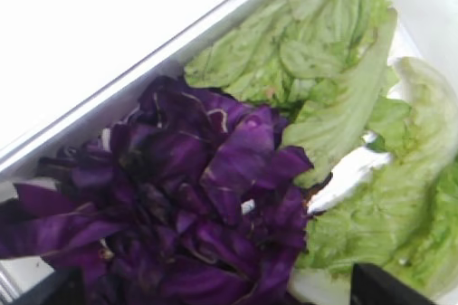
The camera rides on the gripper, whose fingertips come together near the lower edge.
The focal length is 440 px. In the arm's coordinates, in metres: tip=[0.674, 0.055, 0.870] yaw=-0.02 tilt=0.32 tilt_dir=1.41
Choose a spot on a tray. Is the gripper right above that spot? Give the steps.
Tray: pixel (443, 32)
Where the gripper would land: (210, 261)
Error right in the image ≈ 0.097 m
Error up in the image ≈ 0.091 m
Image right, in the arm's axes = (cos(yaw), sin(yaw)) = (cos(-0.02), sin(-0.02)) = (1.000, -0.020)
Image up, in the arm's axes = (-sin(yaw), cos(yaw)) = (0.020, 1.000)
Move = error right * image right + error up * image up = 0.097 * (1.000, -0.020) + 0.091 * (0.020, 1.000) = (0.099, 0.089) m
Goal = tip + move = (0.674, 0.055) + (0.099, 0.089) = (0.773, 0.144) m
Distance to move = sqrt(0.099^2 + 0.089^2) = 0.133 m
Lined up (within 0.02 m)? 0.133 >= 0.02, so no
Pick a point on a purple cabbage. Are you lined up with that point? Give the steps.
Purple cabbage: pixel (180, 219)
Where the gripper would land: (210, 261)
Error right in the image ≈ -0.011 m
Error up in the image ≈ 0.016 m
Image right, in the arm's axes = (cos(yaw), sin(yaw)) = (cos(-0.02), sin(-0.02)) = (1.000, -0.020)
Image up, in the arm's axes = (-sin(yaw), cos(yaw)) = (0.020, 1.000)
Move = error right * image right + error up * image up = -0.011 * (1.000, -0.020) + 0.016 * (0.020, 1.000) = (-0.011, 0.016) m
Goal = tip + move = (0.674, 0.055) + (-0.011, 0.016) = (0.663, 0.071) m
Distance to move = sqrt((-0.011)^2 + 0.016^2) = 0.019 m
Lined up (within 0.02 m)? 0.019 < 0.02, so yes
